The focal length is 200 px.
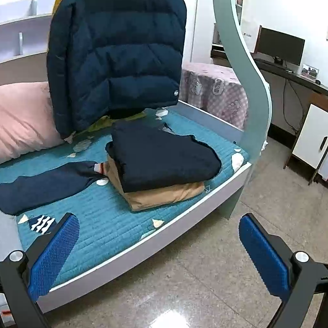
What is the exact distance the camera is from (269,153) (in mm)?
1782

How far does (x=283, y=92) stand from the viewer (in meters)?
1.84

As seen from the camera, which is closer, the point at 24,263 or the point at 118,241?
the point at 24,263

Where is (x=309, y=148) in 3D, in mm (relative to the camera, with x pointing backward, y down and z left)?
(-1341, -123, -1223)

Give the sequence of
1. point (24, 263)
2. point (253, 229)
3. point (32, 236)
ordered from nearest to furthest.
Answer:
point (24, 263) < point (253, 229) < point (32, 236)

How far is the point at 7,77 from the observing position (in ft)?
2.82

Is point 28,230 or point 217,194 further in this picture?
point 217,194

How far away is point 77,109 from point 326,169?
1.89m

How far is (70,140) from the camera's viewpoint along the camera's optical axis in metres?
0.79

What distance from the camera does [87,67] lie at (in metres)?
0.57

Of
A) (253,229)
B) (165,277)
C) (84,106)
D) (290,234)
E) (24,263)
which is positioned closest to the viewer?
(24,263)

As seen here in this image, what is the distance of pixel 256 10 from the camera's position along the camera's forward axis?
155.5cm

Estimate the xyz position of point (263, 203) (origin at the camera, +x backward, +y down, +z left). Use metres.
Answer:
(-1.241, 0.274, -0.689)

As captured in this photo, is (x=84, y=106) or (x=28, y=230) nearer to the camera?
(x=28, y=230)

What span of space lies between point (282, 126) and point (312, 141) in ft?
2.49

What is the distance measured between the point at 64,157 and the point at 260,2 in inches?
95.59

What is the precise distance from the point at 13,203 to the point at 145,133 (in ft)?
1.70

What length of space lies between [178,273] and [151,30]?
3.451 feet

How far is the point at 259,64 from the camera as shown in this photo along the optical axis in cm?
152.9

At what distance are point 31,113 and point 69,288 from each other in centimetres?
65.7

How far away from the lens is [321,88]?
1.12 meters

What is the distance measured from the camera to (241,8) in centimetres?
165.0

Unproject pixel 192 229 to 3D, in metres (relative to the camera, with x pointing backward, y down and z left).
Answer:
(-1.042, 0.357, -0.156)
